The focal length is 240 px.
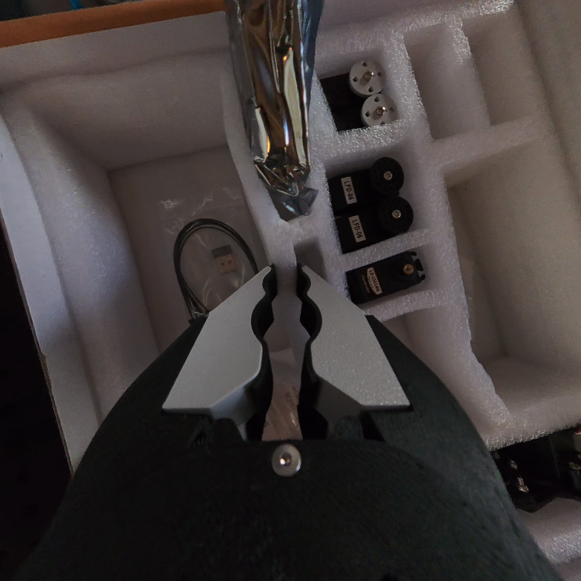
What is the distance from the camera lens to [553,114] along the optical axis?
5.44 inches

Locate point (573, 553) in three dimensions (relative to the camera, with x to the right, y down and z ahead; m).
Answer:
(0.151, 0.140, 0.130)

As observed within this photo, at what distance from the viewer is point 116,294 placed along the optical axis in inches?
5.59

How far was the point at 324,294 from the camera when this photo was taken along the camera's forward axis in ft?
0.355

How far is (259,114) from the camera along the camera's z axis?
98mm

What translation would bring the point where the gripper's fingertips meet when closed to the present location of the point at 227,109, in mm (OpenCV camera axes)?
(-31, -80, -27)

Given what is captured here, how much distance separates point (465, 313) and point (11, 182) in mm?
228

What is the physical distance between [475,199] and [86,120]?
0.244m

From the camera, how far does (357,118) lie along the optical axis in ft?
0.450

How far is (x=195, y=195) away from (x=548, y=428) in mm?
260

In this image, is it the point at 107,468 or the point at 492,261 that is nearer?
the point at 107,468

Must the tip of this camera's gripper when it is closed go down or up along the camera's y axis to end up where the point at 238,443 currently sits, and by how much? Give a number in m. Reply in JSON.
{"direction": "down", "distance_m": 0.047}

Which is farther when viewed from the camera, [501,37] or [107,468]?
[501,37]

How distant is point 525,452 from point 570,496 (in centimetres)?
2.6

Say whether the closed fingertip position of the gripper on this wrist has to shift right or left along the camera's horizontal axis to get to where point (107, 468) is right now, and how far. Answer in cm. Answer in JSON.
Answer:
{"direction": "left", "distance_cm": 3.8}

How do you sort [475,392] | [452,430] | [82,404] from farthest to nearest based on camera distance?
[475,392] → [82,404] → [452,430]

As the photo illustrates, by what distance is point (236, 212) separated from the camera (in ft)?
0.595

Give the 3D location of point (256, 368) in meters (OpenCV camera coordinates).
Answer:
(-0.010, 0.024, 0.074)

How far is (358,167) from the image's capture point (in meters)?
0.141

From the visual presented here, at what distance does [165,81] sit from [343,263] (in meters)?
0.131

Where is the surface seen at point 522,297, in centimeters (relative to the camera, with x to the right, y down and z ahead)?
(15.5, 0.5, 16.3)

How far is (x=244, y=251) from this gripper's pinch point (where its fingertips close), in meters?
0.046

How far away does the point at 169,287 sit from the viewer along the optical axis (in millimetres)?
174

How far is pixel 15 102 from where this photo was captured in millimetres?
112

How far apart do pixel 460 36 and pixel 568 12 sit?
0.056 meters

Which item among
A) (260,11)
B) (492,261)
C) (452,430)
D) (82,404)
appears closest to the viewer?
(452,430)

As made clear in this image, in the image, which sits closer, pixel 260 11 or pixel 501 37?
pixel 260 11
